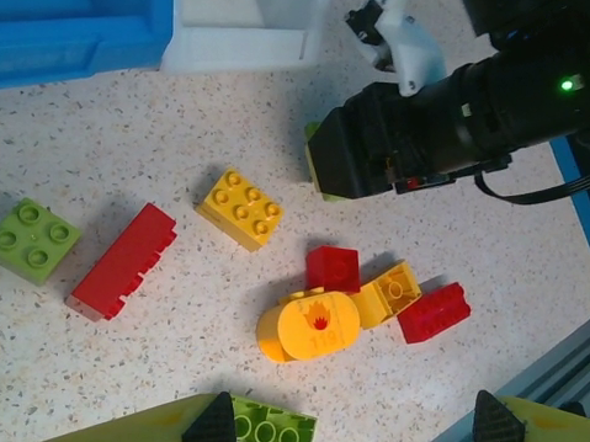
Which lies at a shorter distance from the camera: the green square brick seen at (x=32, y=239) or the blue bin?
green square brick

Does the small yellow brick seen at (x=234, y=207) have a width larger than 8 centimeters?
no

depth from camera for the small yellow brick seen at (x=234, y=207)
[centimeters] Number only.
30.7

